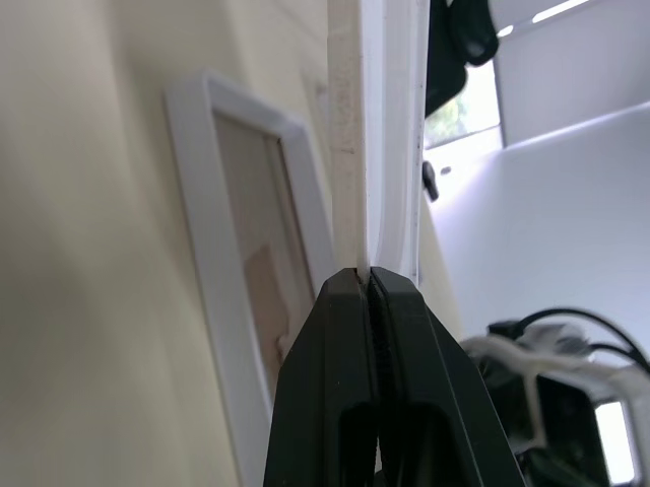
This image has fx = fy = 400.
**How far back from the lens is the spot at [595, 381]? Don't use digits.**
one hundred sixty-three millimetres

**How far back from the lens is the spot at [610, 412]? Don't use digits.**
one hundred fifty-eight millimetres

**How far back from the lens is the spot at [316, 194]? Don't use digits.**
two hundred sixty-six millimetres

**How far back from the lens is the spot at [444, 354]? Don't use digits.**
sixty-seven millimetres

**How far back from the lens is the spot at [278, 169]? Don't use digits.**
two hundred forty-five millimetres

**How far back from the lens is the spot at [350, 318]? Don't use digits.**
seventy-one millimetres

**If you measured straight from the spot at [610, 412] to the spot at [444, 354] with a ruler, what would you get? Don't use digits.**
one hundred thirty-nine millimetres

